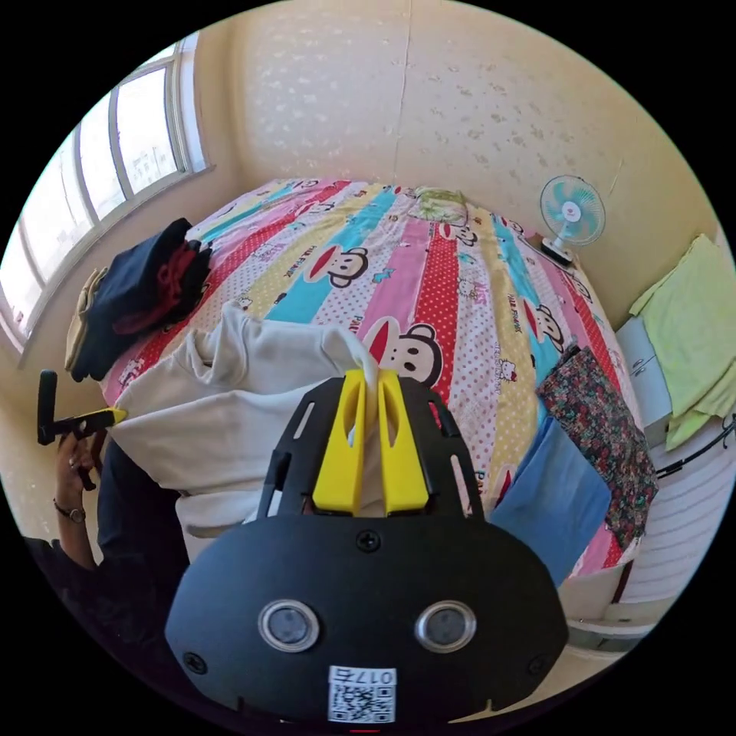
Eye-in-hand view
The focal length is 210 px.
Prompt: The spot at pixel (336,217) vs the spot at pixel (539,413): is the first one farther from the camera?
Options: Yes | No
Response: Yes

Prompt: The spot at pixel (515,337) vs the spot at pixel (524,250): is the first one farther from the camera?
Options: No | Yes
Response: No

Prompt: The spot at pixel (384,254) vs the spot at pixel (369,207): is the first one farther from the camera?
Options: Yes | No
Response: No

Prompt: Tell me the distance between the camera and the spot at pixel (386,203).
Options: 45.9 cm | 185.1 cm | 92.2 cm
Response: 92.2 cm

